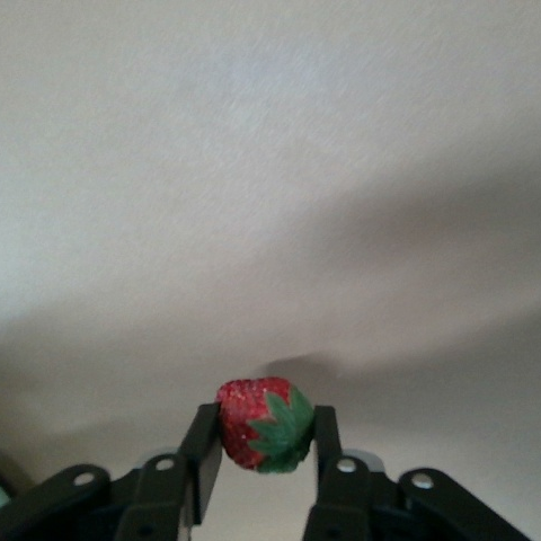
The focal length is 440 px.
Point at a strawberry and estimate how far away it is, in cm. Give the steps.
Location: (266, 416)
Endpoints: (262, 378), (271, 472)
Span in pixels = √((271 − 262)² + (472 − 378)²) = 94 px
Actual span ≈ 3.0 cm
Depth = focal length × actual span ÷ span in pixels = 440 × 3.0 ÷ 94 = 14.0 cm
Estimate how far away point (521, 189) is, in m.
0.15
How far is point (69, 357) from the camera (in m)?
0.20
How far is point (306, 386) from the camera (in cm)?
18.2
